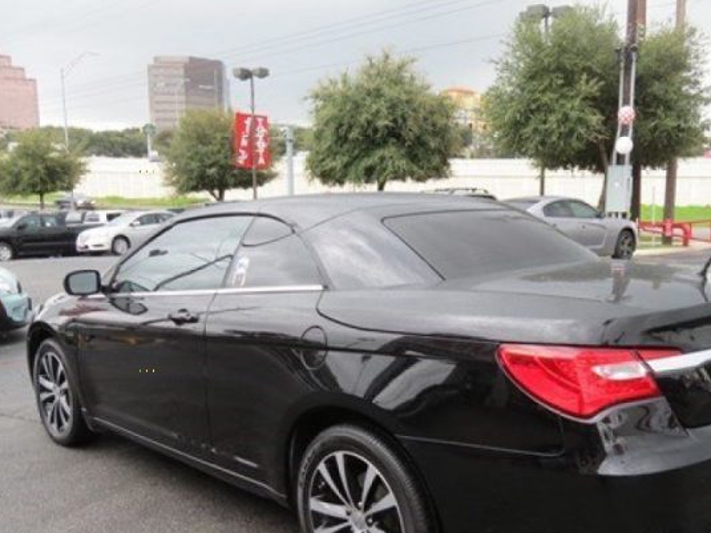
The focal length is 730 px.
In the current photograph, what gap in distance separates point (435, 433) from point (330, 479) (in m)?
0.63

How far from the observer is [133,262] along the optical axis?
14.5ft

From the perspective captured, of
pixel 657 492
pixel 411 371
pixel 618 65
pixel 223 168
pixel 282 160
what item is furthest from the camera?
pixel 282 160

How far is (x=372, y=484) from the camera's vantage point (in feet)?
8.76

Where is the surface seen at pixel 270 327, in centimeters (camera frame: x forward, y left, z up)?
(308, 35, -26)

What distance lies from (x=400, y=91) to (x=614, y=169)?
1172 centimetres

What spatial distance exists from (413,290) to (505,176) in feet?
176

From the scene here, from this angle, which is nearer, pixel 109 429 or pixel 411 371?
pixel 411 371

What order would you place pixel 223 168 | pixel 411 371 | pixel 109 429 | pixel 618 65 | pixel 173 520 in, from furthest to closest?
1. pixel 223 168
2. pixel 618 65
3. pixel 109 429
4. pixel 173 520
5. pixel 411 371

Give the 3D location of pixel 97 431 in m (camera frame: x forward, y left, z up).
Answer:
(4.61, 1.60, -1.03)

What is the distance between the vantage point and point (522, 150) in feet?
71.7

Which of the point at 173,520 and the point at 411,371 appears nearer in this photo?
the point at 411,371

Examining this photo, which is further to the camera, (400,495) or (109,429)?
(109,429)

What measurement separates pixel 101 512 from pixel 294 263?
1.78 meters

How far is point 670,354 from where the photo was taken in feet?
7.29

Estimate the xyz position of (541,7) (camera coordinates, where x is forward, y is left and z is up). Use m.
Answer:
(23.23, -5.92, 8.22)

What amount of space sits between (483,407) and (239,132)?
3059 cm

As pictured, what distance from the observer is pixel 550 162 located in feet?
72.8

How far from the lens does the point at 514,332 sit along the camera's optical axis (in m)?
2.28

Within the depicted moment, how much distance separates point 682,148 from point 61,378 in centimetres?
2046

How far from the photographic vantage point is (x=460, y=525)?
2.39 m

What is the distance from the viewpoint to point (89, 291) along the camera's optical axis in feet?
14.8

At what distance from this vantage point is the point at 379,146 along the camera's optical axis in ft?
92.3
